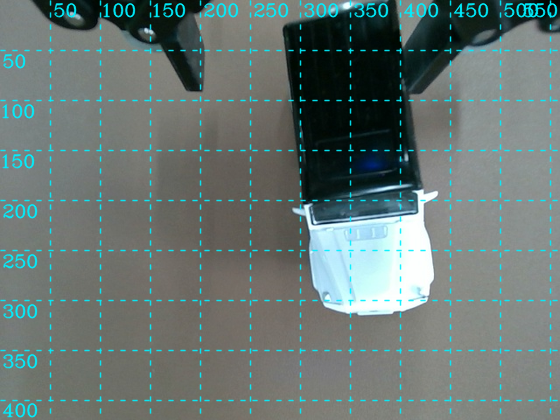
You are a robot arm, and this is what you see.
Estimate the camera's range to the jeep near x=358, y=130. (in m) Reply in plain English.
The camera is separated from the jeep near x=358, y=130 by 0.121 meters.

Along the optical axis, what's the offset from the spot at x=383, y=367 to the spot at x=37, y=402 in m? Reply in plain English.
The depth of the spot at x=37, y=402 minus the depth of the spot at x=383, y=367 comes out to 0.050 meters.

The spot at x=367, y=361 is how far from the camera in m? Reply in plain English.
The z-distance from the camera to the spot at x=367, y=361 is 0.170 meters.

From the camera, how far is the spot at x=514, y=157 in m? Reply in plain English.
In camera coordinates, the spot at x=514, y=157 has a depth of 0.156 meters.

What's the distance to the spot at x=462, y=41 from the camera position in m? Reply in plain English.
Along the camera's viewing axis, the spot at x=462, y=41 is 0.109 meters out.

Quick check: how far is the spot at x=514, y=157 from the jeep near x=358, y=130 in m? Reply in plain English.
The straight-line distance between the spot at x=514, y=157 and the jeep near x=358, y=130 is 0.088 meters.

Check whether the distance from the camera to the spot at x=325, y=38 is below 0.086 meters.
nope

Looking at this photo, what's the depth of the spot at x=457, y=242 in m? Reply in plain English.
Looking through the camera, the spot at x=457, y=242 is about 0.161 meters away.

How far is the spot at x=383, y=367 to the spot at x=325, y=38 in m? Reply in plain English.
Going straight from the spot at x=383, y=367 to the spot at x=325, y=38 covers 0.153 meters.

